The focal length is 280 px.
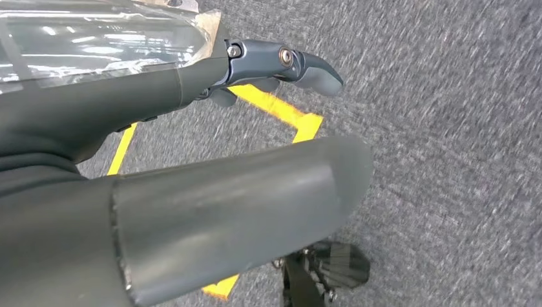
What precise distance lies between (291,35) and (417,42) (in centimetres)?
29.1

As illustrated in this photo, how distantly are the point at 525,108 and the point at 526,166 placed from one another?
4.53 inches

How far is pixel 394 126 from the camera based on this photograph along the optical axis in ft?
1.996

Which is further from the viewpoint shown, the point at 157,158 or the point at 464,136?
the point at 157,158

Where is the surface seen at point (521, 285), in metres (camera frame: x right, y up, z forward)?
(0.474, -0.251, 0.524)

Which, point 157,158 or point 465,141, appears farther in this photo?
point 157,158

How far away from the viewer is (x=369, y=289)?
23.50 inches

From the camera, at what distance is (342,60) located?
0.651 m

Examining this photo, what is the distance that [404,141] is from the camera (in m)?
0.600

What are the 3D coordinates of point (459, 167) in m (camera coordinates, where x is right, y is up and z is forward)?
(0.387, -0.029, 0.567)

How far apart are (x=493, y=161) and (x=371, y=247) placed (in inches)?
11.75

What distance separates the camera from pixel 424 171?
584 millimetres

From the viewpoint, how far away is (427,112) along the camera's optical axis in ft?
1.942

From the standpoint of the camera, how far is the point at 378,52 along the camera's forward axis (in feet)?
2.066

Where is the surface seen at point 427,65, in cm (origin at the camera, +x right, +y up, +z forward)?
(34.1, 19.1, 59.9)

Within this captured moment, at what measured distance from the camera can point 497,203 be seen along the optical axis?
545mm

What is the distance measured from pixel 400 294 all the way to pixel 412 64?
494mm

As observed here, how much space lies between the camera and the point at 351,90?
2.096 ft

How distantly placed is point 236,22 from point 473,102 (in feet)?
1.939

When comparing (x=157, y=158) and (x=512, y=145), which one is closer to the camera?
(x=512, y=145)

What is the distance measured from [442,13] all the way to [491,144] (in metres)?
0.300
